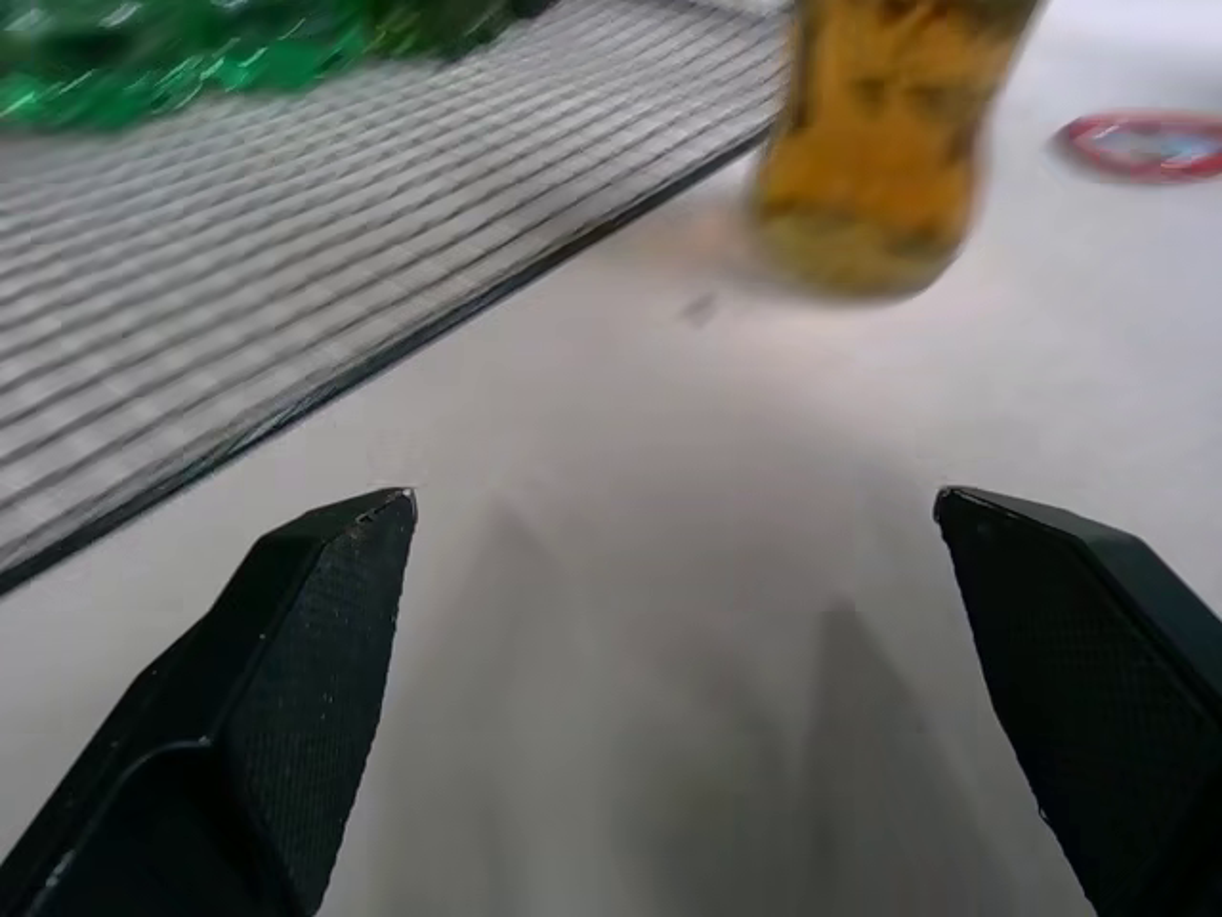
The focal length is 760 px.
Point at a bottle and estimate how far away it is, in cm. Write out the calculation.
Position in the image: (890, 136)
Opposite edges: (782, 111), (977, 158)
Size in pixels = sqrt((977 - 782)^2 + (158 - 111)^2) = 201 px
Real size ≈ 4.5 cm
Depth = focal length * real size / size in pixels = 760 * 4.5 / 201 = 17.0 cm
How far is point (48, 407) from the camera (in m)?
0.154
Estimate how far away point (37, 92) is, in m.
0.253
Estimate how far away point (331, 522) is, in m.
0.081
